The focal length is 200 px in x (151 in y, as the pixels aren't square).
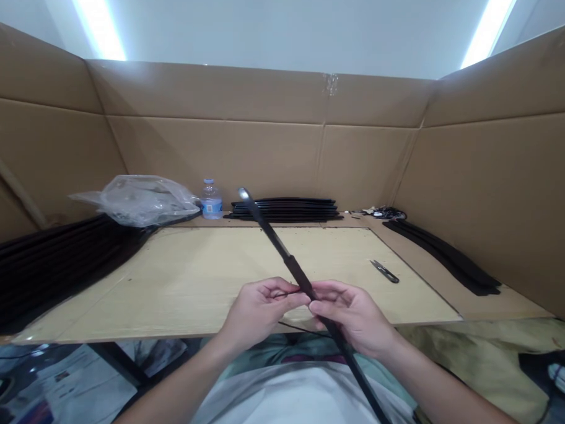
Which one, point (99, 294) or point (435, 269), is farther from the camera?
point (435, 269)

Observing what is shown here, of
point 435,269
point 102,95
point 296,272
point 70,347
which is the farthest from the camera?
point 70,347

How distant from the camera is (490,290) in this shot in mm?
390

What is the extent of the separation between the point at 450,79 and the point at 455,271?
2.532 feet

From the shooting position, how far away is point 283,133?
69.7cm

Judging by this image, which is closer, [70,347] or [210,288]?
[210,288]

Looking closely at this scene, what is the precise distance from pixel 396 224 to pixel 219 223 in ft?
2.200

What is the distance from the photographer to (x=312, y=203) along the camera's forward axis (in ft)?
2.561

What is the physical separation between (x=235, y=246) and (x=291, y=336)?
0.342 meters

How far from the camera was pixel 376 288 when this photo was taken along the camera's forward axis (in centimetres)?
40.7

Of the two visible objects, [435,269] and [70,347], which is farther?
[70,347]

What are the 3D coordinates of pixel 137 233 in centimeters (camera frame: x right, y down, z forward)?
(-44.6, 8.9, 62.2)

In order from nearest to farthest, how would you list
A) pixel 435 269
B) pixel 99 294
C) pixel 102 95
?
1. pixel 99 294
2. pixel 435 269
3. pixel 102 95

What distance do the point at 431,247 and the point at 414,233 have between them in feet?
0.308

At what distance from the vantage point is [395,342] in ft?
0.695

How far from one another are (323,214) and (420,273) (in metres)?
0.410

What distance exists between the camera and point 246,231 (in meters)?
0.676

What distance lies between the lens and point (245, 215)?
759 mm

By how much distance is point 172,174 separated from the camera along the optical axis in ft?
2.585

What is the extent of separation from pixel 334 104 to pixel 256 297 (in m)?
0.772

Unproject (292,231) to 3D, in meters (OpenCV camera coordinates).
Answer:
(0.034, 0.088, 0.678)

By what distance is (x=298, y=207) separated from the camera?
2.538 feet

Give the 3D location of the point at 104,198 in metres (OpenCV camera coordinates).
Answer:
(-0.449, -0.044, 0.517)
